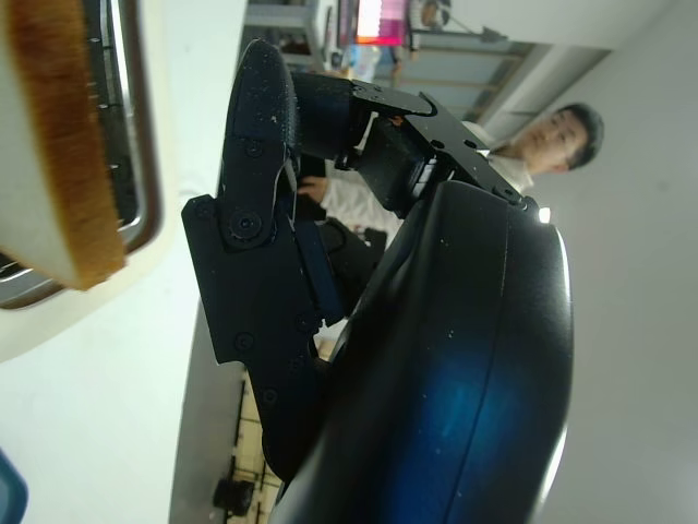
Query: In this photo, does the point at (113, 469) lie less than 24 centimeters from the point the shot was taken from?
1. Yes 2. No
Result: 2.
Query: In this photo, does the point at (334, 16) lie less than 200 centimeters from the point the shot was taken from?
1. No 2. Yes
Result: 2.
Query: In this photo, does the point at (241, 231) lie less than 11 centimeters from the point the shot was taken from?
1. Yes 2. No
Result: 1.
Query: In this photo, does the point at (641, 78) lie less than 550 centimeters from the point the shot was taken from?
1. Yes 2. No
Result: 1.
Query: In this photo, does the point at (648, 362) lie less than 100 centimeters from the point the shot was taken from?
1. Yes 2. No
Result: 2.
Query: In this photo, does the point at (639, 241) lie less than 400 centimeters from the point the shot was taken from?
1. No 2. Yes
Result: 2.
